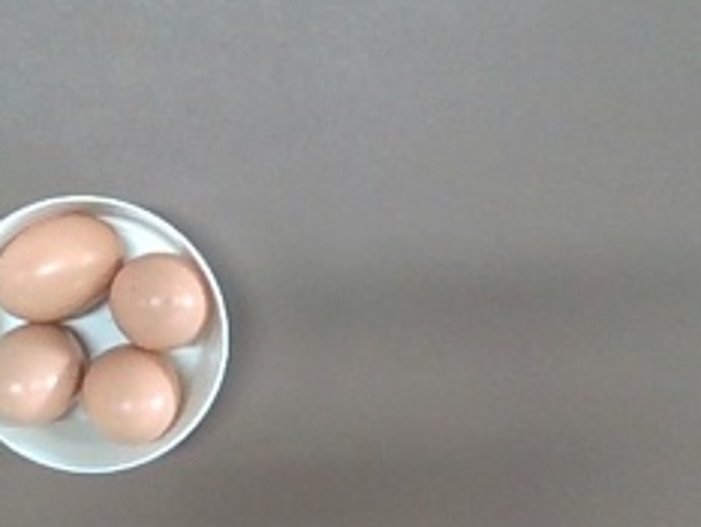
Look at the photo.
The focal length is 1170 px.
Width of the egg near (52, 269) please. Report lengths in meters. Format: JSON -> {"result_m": 0.044}
